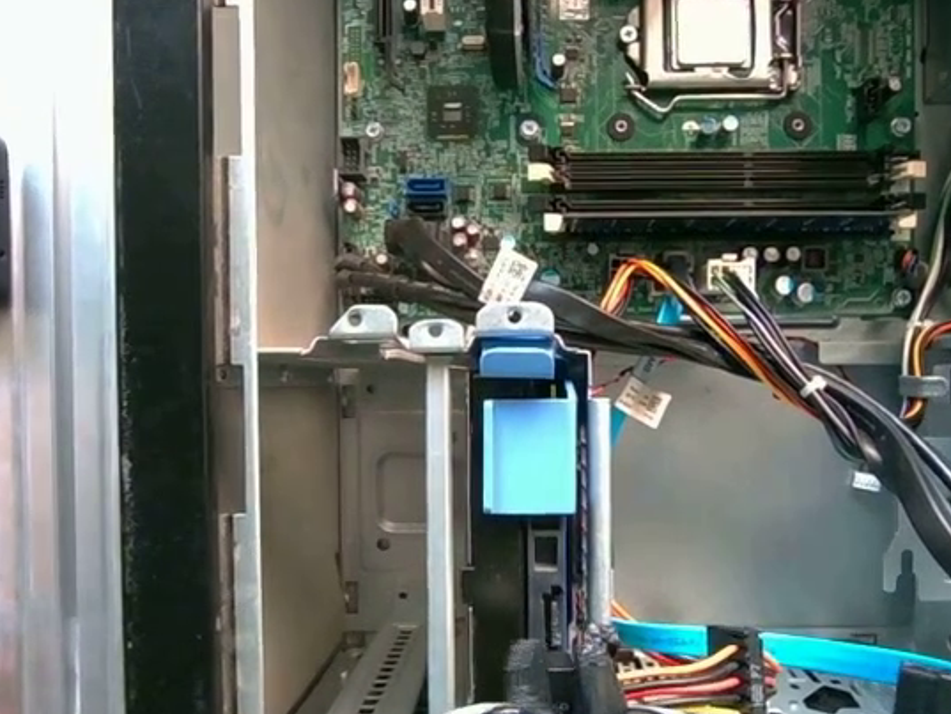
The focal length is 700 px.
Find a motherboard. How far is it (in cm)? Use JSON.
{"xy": [696, 119], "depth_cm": 29.5}
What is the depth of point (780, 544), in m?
0.318
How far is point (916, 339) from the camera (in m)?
0.277
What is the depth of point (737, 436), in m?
0.317
